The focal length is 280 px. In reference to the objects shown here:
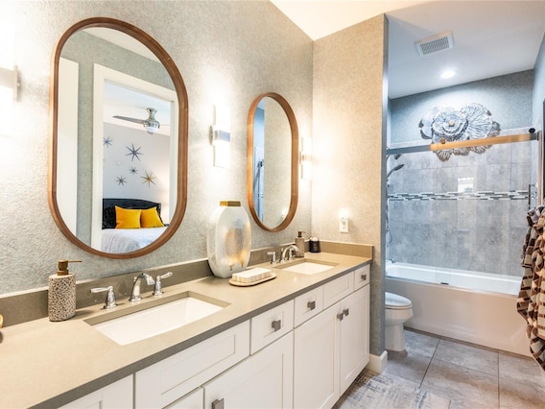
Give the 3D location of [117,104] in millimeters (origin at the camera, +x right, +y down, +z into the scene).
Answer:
(-705, -457, 1297)

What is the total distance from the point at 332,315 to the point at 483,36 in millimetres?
2739

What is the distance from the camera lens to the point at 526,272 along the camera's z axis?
1.88 metres

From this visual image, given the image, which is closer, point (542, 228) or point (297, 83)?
point (542, 228)

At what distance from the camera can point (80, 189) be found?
46.1 inches

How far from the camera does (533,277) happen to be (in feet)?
5.60

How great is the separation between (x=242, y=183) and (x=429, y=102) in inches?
123

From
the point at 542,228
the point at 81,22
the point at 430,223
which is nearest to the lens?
the point at 81,22

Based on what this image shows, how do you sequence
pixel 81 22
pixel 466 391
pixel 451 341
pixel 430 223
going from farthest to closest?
pixel 430 223, pixel 451 341, pixel 466 391, pixel 81 22

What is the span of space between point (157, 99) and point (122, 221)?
0.64 meters

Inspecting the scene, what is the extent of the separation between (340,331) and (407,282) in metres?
1.51

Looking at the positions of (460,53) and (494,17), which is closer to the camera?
(494,17)

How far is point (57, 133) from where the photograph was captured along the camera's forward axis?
1093 mm

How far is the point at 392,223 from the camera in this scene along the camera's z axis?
3.61 meters

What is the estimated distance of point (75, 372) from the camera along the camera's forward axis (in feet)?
2.29

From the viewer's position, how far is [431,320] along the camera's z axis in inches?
111

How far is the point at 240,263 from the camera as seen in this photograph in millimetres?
1691

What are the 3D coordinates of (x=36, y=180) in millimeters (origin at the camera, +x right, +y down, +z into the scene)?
(-867, -87, 1051)

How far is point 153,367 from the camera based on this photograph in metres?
0.80

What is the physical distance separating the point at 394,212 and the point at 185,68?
303 cm

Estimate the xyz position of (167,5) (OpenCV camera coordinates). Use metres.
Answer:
(-0.54, -1.03, 1.47)

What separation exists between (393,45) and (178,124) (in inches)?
89.9

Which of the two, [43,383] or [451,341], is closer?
[43,383]
